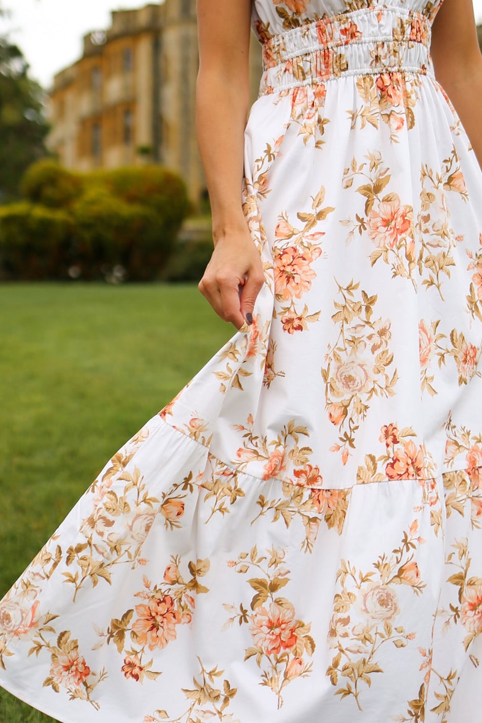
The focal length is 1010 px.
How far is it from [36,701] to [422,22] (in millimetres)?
1326

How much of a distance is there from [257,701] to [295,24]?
3.67 feet

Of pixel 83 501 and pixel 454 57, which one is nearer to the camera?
pixel 83 501

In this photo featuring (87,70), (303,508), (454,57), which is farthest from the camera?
(87,70)

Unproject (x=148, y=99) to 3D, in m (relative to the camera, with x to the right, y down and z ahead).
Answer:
(-3.47, -9.90, 39.27)

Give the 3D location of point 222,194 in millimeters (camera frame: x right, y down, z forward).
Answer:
(-30, -271, 1669)

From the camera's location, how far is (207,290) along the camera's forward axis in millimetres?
1620

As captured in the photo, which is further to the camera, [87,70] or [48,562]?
[87,70]

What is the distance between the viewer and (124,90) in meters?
41.1

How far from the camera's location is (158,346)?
29.1ft

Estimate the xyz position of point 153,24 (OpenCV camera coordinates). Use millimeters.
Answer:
(-3270, -12690, 39298)

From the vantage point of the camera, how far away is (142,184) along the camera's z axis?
17583 mm

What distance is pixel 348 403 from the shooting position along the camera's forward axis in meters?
1.59

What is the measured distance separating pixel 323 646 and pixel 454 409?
1.53ft

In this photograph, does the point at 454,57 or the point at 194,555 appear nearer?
the point at 194,555

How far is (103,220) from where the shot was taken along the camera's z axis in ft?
56.8

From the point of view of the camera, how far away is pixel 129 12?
39992 mm

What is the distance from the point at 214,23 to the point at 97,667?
1090mm

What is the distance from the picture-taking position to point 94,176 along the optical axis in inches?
719

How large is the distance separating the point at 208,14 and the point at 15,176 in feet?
87.7

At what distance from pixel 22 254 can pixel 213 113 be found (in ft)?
56.0

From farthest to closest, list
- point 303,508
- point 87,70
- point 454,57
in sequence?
point 87,70
point 454,57
point 303,508

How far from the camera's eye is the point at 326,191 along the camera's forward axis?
5.41 feet
